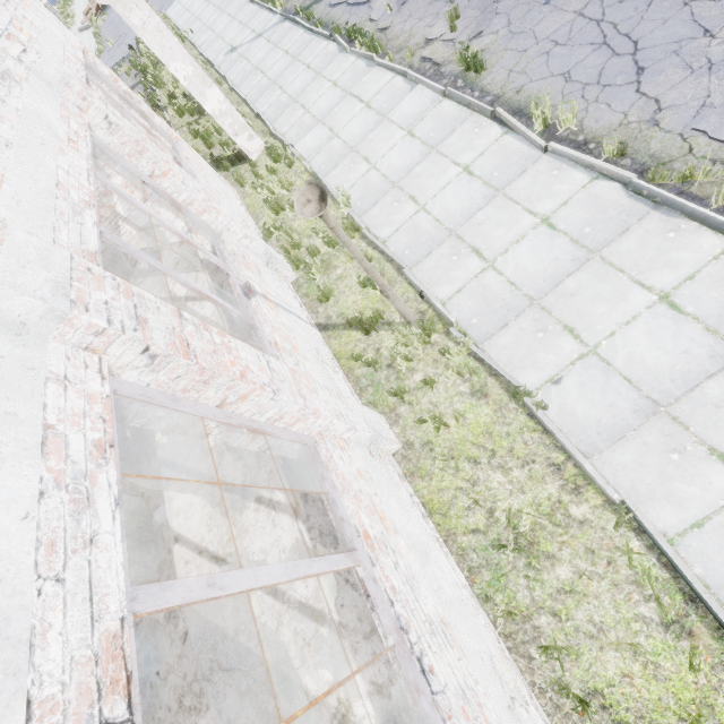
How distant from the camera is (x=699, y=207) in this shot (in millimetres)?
4492

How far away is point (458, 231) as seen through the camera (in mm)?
6250

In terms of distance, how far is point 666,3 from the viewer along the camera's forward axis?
5.87m

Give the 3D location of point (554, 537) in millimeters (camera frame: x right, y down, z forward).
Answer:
(2212, 2018, 4152)

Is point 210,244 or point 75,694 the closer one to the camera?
point 75,694

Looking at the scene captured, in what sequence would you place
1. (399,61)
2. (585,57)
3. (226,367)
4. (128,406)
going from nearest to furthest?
(128,406)
(226,367)
(585,57)
(399,61)

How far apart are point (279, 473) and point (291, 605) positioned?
4.93 ft

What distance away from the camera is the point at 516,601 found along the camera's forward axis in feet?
13.5

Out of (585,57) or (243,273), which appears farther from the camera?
(585,57)

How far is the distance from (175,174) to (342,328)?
11.7 ft

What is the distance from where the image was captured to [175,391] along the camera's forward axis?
2578mm

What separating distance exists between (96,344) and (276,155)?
31.4ft

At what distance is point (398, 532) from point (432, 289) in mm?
3906

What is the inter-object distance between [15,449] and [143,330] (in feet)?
3.23

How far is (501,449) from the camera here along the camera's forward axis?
475 cm

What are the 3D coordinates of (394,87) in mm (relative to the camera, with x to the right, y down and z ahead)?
(769, -6542, 8633)

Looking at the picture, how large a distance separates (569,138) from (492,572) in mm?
6584

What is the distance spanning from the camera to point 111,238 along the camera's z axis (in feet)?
11.1

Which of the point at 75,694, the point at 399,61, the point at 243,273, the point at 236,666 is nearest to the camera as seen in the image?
the point at 75,694

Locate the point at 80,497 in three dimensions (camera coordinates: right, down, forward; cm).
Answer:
(-117, 56, 151)

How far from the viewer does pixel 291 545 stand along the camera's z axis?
4.39 m

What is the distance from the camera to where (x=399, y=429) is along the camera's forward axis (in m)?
5.54

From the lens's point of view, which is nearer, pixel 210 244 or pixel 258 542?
pixel 258 542
